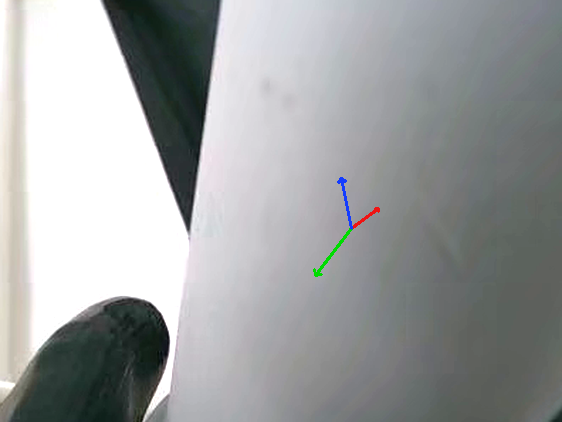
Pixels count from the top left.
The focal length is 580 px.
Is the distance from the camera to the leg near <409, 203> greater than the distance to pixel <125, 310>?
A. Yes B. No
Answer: B
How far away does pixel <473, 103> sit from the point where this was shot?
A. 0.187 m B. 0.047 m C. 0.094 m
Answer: B
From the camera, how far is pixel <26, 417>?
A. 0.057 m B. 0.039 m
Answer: A
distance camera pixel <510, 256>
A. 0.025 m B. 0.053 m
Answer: B
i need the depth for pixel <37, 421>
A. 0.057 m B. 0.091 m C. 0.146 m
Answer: A
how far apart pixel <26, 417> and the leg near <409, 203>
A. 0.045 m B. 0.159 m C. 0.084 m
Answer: A
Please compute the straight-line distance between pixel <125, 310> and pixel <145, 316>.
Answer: 0.003 m
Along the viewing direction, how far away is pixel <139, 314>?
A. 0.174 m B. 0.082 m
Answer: B
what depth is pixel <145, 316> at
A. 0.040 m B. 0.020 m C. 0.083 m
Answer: C
